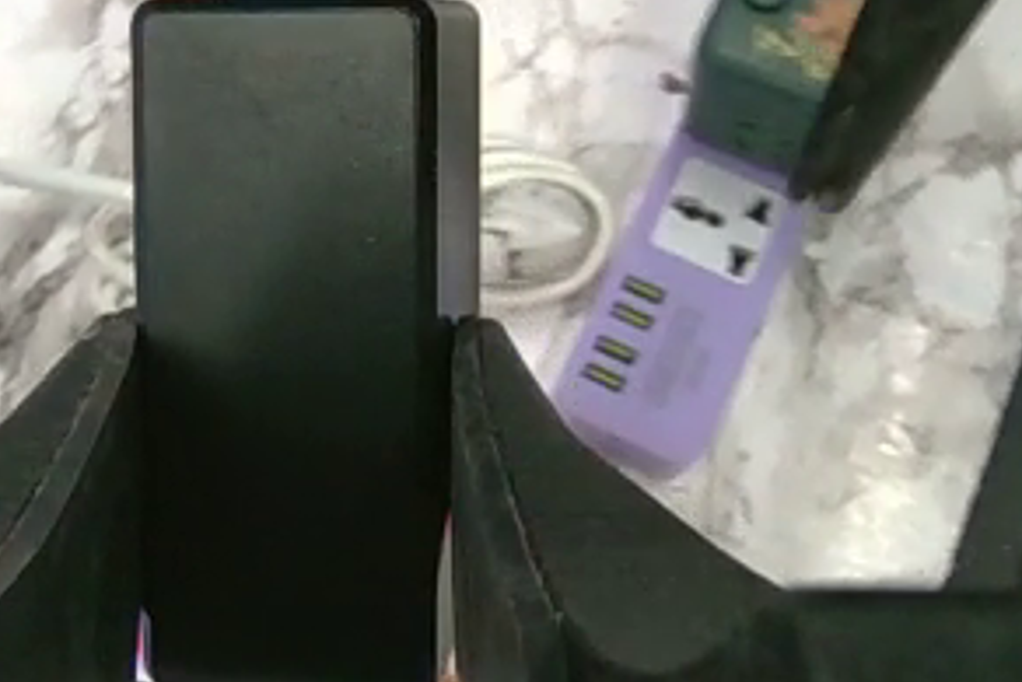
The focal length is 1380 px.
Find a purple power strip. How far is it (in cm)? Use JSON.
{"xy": [684, 299], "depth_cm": 43.3}
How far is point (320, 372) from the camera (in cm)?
13.2
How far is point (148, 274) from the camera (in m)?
0.134
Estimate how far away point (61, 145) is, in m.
0.494
